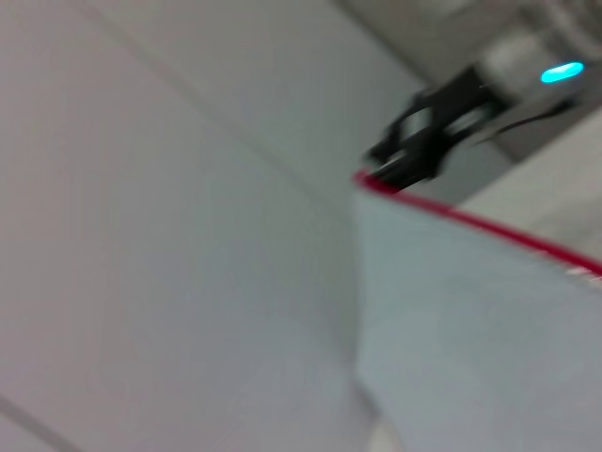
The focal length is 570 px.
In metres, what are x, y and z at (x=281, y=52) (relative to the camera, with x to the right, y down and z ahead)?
(-0.017, -0.234, 0.763)

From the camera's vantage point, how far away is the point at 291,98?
739 millimetres

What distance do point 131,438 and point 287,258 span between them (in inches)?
9.66

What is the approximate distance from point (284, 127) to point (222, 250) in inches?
7.67

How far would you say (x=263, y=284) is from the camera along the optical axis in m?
0.615

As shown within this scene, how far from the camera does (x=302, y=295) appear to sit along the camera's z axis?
2.078ft

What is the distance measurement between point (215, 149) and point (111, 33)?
172 millimetres

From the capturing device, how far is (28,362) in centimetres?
48.5

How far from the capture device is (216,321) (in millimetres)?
574

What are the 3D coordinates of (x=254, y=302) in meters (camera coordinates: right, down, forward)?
(-0.042, 0.078, 0.601)

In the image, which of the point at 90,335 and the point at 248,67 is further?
the point at 248,67

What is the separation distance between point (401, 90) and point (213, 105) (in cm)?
31.0

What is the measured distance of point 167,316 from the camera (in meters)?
0.553

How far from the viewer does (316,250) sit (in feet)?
2.189

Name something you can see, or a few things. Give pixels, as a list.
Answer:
- bag (470, 330)
- zipper (470, 221)

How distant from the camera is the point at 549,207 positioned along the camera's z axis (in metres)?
0.594

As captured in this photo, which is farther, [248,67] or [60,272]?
[248,67]
